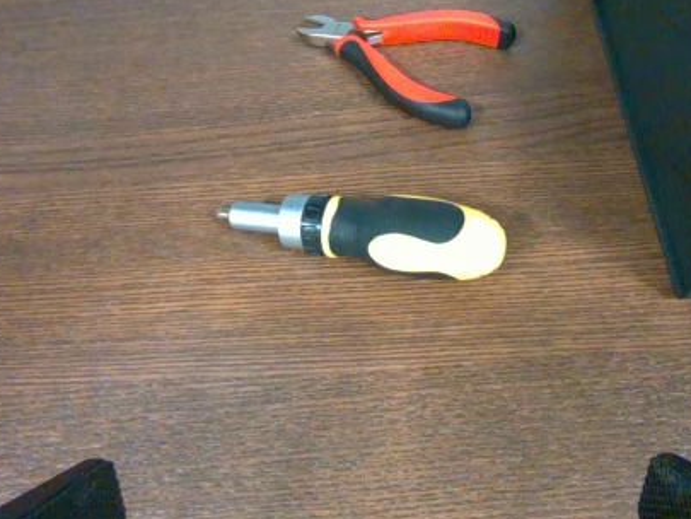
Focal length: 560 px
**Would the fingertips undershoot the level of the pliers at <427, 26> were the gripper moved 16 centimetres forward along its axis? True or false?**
True.

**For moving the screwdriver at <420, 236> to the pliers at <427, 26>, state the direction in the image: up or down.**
Up.

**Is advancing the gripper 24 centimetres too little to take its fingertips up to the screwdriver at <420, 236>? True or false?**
False.

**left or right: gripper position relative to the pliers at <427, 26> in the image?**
Left.

